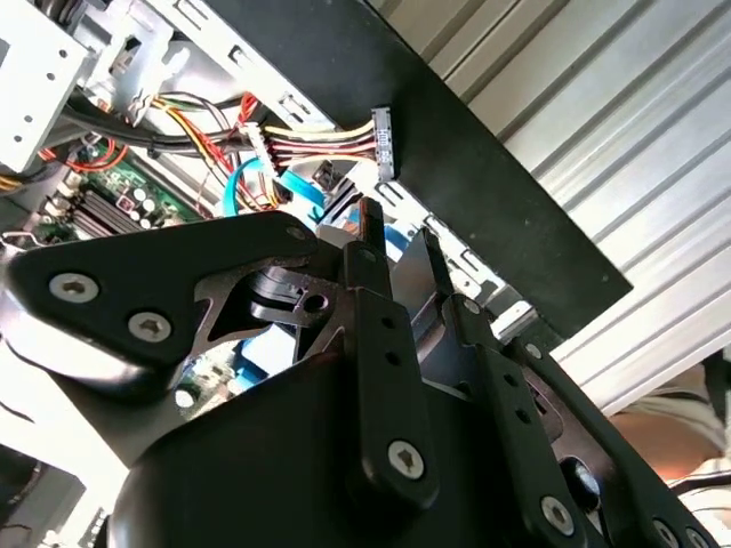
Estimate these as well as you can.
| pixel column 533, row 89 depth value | 317mm. |
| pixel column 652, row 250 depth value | 373mm. |
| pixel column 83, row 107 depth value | 237mm. |
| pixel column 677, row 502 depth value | 90mm. |
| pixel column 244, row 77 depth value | 157mm. |
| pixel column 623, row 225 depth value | 364mm. |
